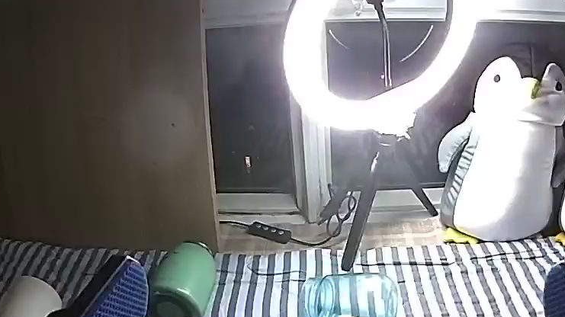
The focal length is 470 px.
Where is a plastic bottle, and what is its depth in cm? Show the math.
Pixel: (361, 306)
Edges: (300, 306), (398, 306)
Size in the image = 398 − 300 = 98 px
Real size ≈ 11.7 cm
Distance = focal length × real size ÷ size in the image = 470 × 11.7 ÷ 98 = 56.1 cm
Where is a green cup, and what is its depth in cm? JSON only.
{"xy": [182, 282], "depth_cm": 50.8}
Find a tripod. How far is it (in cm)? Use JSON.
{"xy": [386, 158], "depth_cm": 66.8}
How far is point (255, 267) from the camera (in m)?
0.627
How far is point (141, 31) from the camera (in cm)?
60.3
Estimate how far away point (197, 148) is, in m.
0.634
